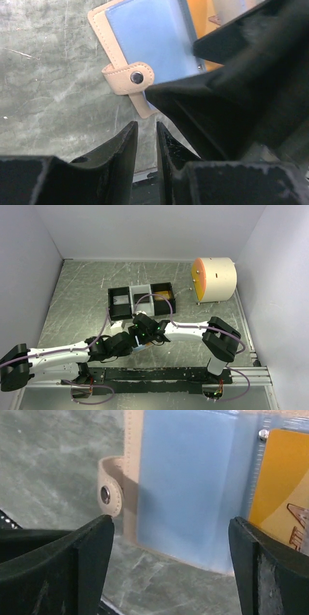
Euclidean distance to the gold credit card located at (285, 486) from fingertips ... 6 cm
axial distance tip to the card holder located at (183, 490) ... 2 cm
